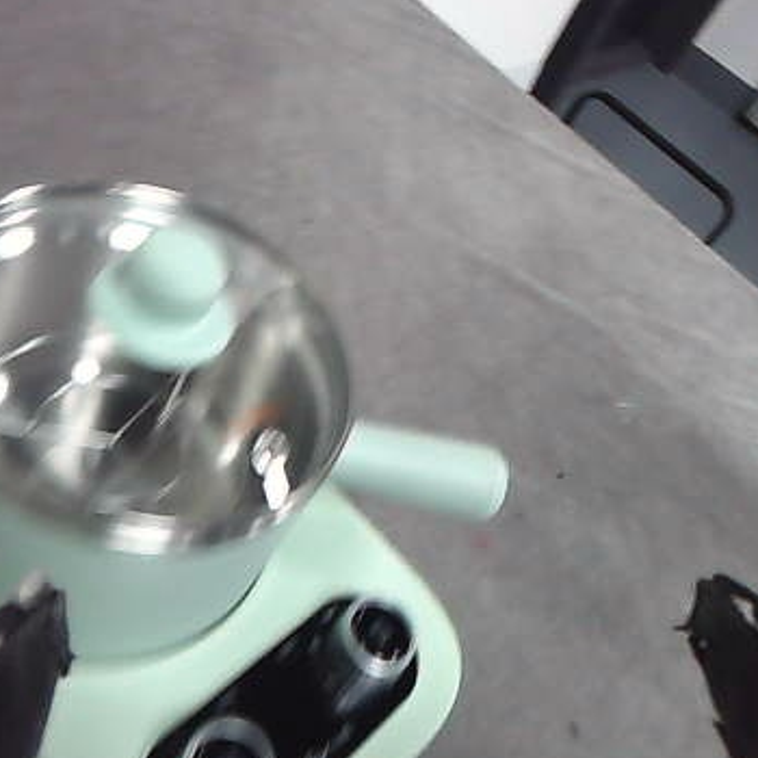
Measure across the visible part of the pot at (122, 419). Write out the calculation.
Actual size: about 17.1 cm
Edge pixels: (71, 187), (239, 600)
Size in the image = sqrt((239 - 71)^2 + (600 - 187)^2) = 446 px
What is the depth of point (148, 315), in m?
0.328
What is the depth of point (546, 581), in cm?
55.5
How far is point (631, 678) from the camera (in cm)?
53.3
